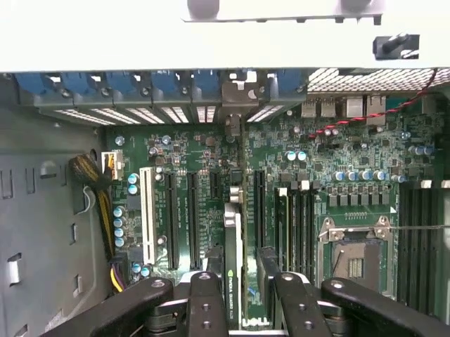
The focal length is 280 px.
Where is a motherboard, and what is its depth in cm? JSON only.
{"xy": [316, 198], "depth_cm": 26.7}
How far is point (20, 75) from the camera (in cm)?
12.5
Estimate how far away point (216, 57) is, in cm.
10.5
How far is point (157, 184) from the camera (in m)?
0.255
